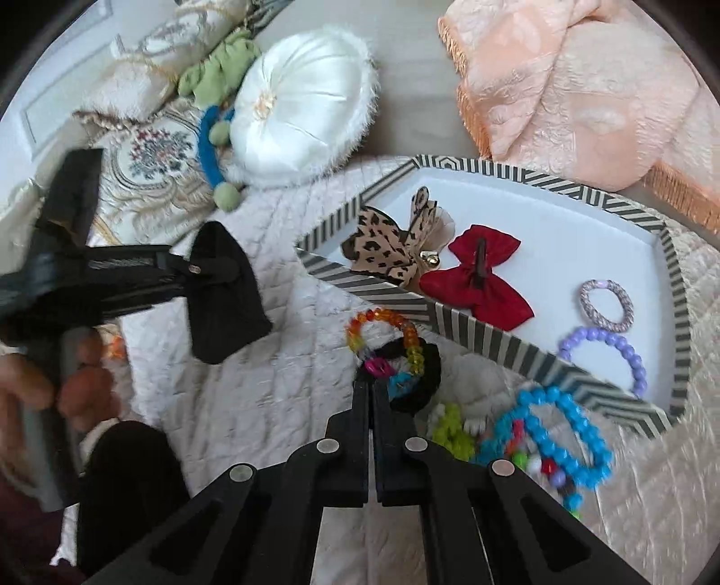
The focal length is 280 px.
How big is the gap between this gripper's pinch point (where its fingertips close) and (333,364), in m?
0.071

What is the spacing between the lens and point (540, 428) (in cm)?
12.1

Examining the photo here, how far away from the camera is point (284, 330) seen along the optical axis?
0.234 m

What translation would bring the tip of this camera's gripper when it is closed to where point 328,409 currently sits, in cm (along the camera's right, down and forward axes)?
(-2.3, 2.2, 4.4)

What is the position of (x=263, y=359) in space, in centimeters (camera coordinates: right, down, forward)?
(-8.1, 3.3, 21.6)

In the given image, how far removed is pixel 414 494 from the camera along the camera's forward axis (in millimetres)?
64

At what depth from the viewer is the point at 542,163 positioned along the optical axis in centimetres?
29.1

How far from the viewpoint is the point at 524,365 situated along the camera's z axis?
0.459 feet

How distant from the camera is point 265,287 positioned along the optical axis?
0.944 feet

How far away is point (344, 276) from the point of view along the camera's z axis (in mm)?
219

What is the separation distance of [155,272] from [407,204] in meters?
0.278

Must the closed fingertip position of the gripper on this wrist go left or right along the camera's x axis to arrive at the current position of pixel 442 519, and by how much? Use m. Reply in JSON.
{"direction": "right", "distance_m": 0.016}

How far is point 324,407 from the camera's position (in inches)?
6.90

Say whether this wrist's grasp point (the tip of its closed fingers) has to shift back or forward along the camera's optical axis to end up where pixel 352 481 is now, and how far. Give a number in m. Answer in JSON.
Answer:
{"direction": "back", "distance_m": 0.063}

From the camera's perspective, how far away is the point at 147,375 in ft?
0.863

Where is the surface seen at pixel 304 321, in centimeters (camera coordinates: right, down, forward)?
(-4.9, 0.2, 23.4)

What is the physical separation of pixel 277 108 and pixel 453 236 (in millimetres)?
424

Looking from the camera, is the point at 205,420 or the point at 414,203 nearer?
the point at 205,420

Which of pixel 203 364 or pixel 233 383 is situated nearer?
pixel 233 383

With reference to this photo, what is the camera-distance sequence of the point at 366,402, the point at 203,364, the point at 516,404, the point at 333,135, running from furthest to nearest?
the point at 333,135 > the point at 203,364 > the point at 516,404 > the point at 366,402

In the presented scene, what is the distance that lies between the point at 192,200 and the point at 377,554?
0.683 metres

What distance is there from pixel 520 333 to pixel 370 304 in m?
0.119

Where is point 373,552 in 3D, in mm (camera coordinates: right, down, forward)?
(6, 122, 108)

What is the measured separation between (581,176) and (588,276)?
214 mm

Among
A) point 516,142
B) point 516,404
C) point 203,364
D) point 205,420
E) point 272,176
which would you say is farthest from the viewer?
point 272,176

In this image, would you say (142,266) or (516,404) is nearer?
(142,266)

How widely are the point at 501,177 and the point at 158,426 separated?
0.467 m
